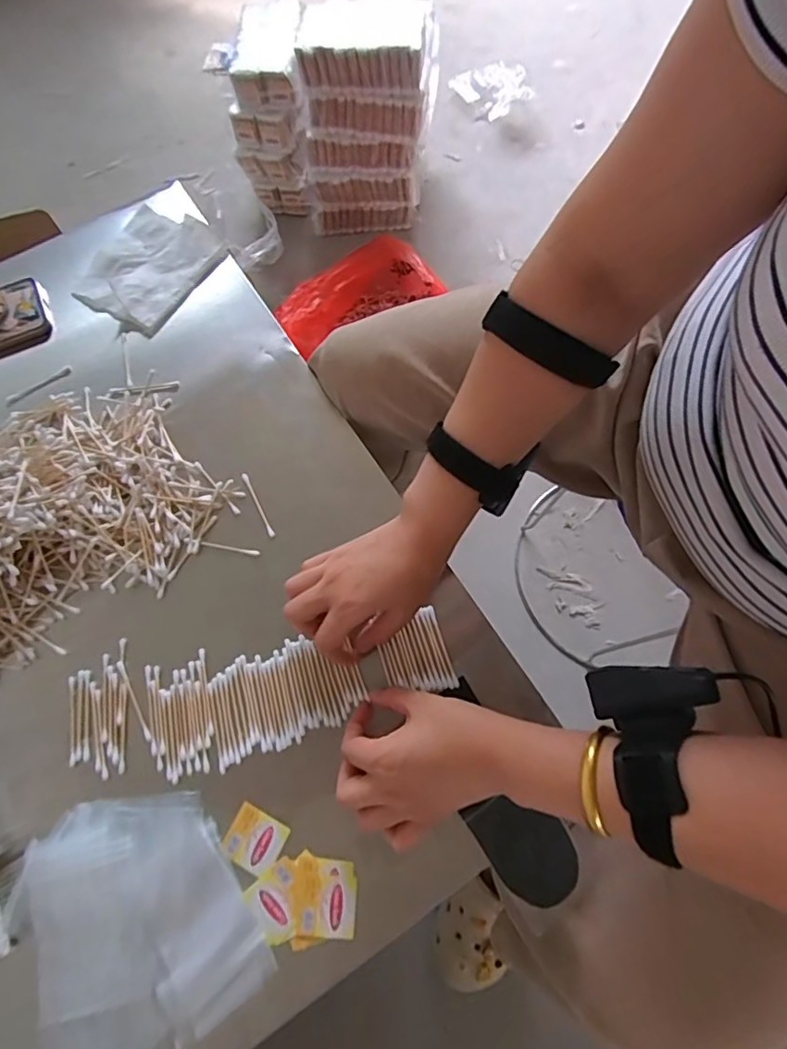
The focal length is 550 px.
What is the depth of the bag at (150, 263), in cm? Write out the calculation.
Endpoints: (192, 215), (101, 313)
True size ≈ 15.2 cm
Apparent size = √((192 − 101)² + (313 − 215)²) = 134 px
Distance = focal length × true size ÷ apparent size = 550 × 15.2 ÷ 134 = 62.4 cm
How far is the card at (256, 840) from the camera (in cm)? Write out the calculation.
Endpoints: (271, 815), (238, 867)
True size ≈ 4.8 cm
Apparent size = √((271 − 238)² + (867 − 815)²) = 62 px
Distance = focal length × true size ÷ apparent size = 550 × 4.8 ÷ 62 = 42.6 cm
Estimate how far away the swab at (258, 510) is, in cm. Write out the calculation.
Endpoints: (242, 474), (274, 538)
True size ≈ 6.9 cm
Apparent size = √((274 − 242)² + (538 − 474)²) = 72 px
Distance = focal length × true size ÷ apparent size = 550 × 6.9 ÷ 72 = 52.7 cm
